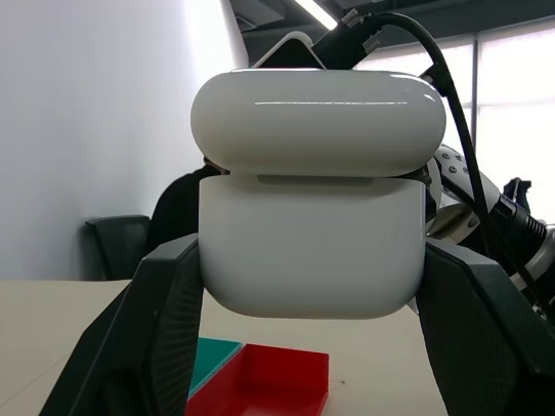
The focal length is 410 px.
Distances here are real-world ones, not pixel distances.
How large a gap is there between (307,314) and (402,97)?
0.160 ft

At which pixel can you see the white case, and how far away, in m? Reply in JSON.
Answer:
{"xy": [310, 211], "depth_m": 0.085}

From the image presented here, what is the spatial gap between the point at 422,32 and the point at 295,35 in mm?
55

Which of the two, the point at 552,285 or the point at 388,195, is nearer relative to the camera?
the point at 388,195

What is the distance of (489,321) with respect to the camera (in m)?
0.06

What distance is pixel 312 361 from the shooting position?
35.6cm

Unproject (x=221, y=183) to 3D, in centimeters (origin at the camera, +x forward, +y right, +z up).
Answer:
(8.8, -1.2, 0.5)

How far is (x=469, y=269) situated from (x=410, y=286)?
0.60 inches

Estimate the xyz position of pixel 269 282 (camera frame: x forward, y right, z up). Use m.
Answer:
(0.086, -0.002, -0.016)

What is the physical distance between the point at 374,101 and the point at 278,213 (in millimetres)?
29

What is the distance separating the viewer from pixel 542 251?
278 millimetres

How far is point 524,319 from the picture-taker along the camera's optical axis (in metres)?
0.06

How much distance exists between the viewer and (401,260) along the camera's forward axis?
84mm

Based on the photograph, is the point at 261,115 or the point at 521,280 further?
the point at 521,280

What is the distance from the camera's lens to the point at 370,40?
0.585ft

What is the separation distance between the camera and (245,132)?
0.08m

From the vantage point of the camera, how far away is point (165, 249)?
0.283 feet
